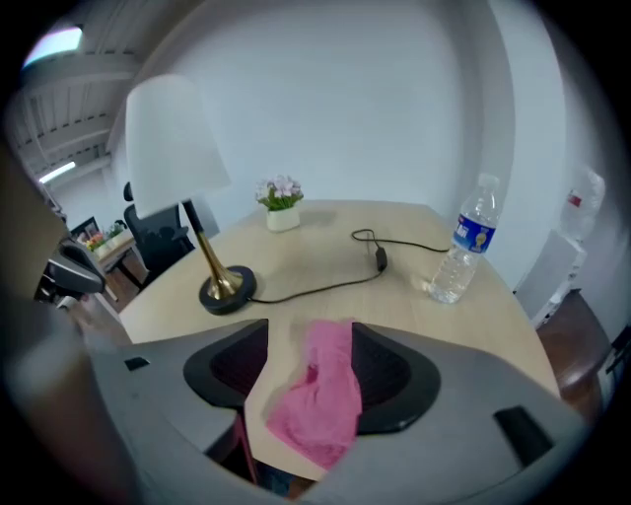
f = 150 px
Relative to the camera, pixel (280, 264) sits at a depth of 39.2 centimeters.
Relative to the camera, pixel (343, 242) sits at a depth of 46.9 centimeters.
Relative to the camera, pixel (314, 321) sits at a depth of 24.9 centimeters.
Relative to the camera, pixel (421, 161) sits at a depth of 64.2 centimeters.
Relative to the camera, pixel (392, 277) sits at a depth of 31.7 centimeters.
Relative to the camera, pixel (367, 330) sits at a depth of 7.7 centimeters.
